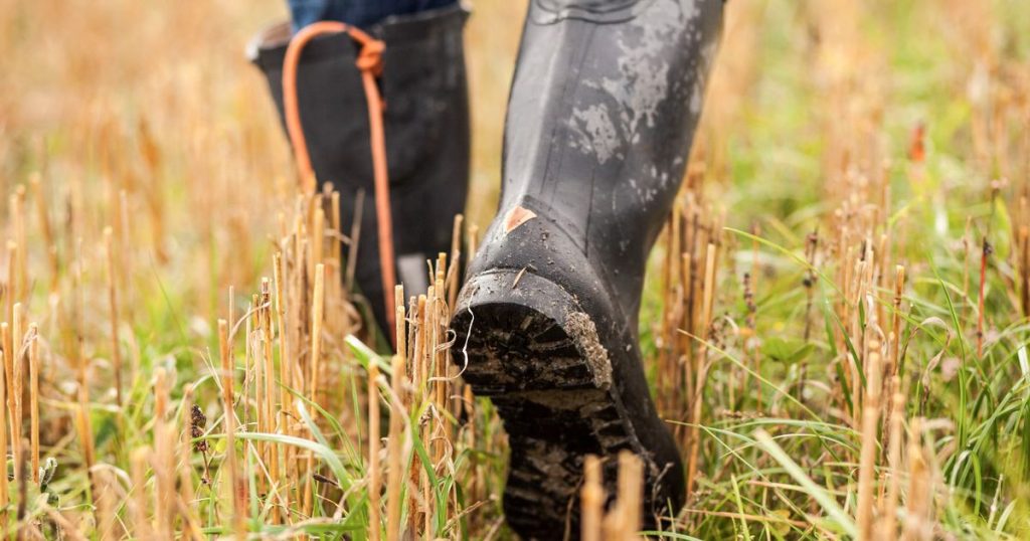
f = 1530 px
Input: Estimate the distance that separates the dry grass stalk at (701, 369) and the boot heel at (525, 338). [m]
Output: 0.176 m
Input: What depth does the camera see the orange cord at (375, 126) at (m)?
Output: 1.096 m
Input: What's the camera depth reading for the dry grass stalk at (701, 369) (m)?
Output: 0.936 m
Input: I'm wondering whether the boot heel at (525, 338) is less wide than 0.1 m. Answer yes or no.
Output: yes
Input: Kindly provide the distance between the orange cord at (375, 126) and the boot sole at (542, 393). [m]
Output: 0.331 m
